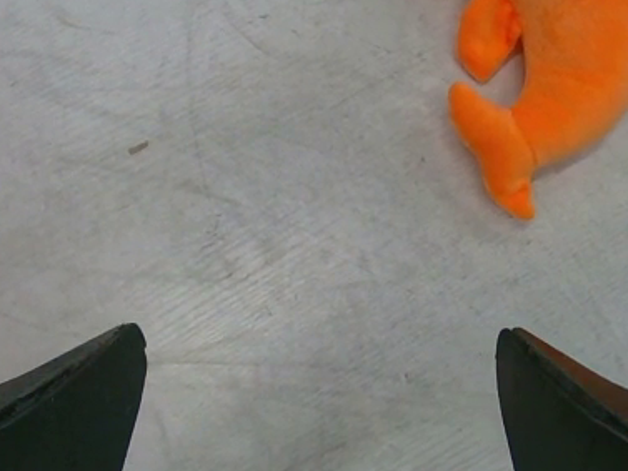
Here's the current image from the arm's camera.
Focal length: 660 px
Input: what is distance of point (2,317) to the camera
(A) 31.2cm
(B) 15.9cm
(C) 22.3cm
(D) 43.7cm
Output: A
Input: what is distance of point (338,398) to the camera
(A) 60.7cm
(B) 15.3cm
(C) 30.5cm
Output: C
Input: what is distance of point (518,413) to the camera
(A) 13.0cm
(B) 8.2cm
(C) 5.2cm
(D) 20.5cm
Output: A
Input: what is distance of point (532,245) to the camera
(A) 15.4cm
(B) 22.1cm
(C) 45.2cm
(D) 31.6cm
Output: D
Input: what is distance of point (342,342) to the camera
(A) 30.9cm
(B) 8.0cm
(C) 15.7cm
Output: A
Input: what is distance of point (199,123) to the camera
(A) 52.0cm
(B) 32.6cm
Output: B
